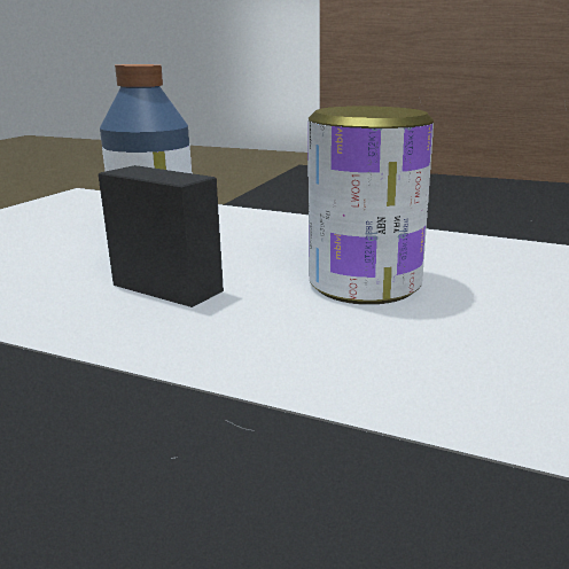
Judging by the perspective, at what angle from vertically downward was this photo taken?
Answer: 68°
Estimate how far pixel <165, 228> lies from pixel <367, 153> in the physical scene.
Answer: 4.9 inches
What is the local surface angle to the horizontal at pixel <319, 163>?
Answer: 90°
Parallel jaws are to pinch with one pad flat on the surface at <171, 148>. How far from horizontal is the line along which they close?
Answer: 1°
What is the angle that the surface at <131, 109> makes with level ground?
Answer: 57°
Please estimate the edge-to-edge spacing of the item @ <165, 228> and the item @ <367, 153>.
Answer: 2.2 inches
